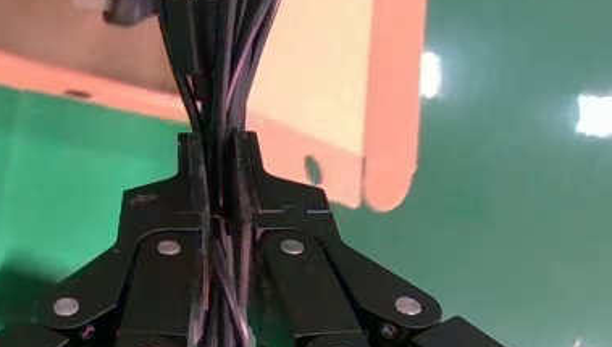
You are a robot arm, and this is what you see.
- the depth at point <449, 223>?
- around 61.2 cm
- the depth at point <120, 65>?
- around 43.5 cm
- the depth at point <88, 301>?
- around 10.0 cm
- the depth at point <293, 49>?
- around 50.3 cm
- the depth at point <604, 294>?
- around 73.9 cm
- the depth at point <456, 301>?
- around 61.1 cm
